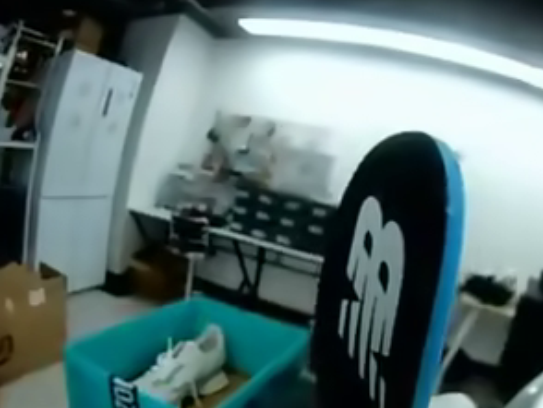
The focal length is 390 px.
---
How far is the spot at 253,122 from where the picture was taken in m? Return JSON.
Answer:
{"value_m": 3.56}
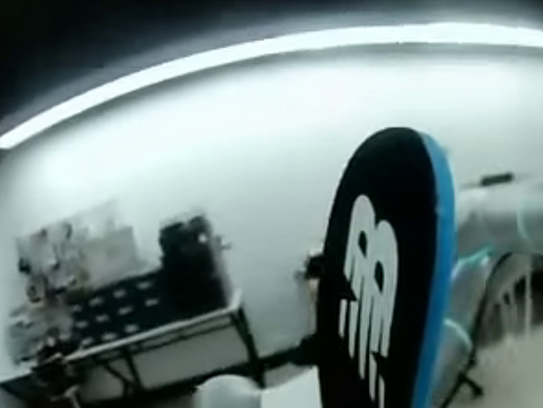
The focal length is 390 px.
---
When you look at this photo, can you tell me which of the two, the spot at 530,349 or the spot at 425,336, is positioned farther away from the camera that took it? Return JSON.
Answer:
{"value": "spot at 530,349"}
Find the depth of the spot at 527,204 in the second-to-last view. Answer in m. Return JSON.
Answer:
{"value_m": 2.54}
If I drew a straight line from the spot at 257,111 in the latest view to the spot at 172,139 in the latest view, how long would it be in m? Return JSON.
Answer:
{"value_m": 0.70}
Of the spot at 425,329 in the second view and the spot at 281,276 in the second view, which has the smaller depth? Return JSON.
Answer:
{"value": "spot at 425,329 in the second view"}
